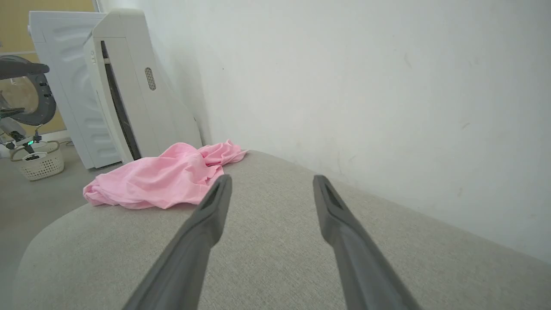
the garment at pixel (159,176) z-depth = 0.381 m.
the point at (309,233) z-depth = 0.277 m.
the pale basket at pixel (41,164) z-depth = 1.214 m.
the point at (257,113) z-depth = 0.754 m.
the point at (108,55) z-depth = 0.709 m.
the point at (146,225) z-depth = 0.312 m.
